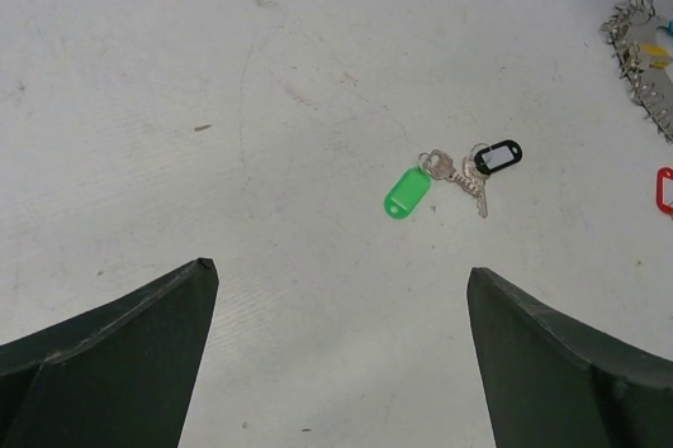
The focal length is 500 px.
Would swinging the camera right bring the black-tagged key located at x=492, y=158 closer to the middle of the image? Yes
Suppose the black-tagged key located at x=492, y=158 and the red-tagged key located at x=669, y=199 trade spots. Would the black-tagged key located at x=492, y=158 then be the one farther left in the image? No
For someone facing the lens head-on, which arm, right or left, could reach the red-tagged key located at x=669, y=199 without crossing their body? Left
